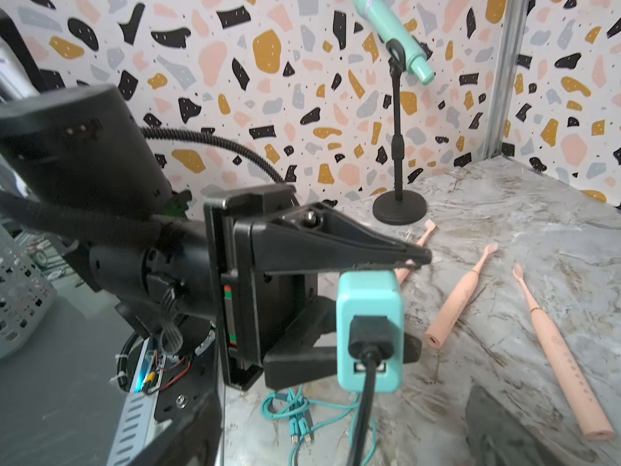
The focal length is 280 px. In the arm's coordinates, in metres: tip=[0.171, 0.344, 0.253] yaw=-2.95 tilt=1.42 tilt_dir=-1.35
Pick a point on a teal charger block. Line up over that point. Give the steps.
Teal charger block: at (369, 295)
Where the gripper would land: (351, 420)
Offset right in the picture ≈ 0.010 m
Offset up in the picture ≈ 0.028 m
Picture right, in the arm's axes = (cos(yaw), sin(yaw)) = (cos(-2.95), sin(-2.95)) = (-0.982, -0.190)
Picture up, in the arm's axes = (-sin(yaw), cos(yaw)) = (0.190, -0.982)
Move = offset right · picture right + offset up · picture up = 0.010 · (-0.982, -0.190) + 0.028 · (0.190, -0.982) = (-0.005, -0.029) m
Goal = tip + move = (0.171, 0.344) + (-0.005, -0.029) = (0.166, 0.315) m
Length of the move = √((-0.005)² + (-0.029)²) = 0.029 m
Lined up already (within 0.02 m)? 0.029 ≥ 0.02, so no
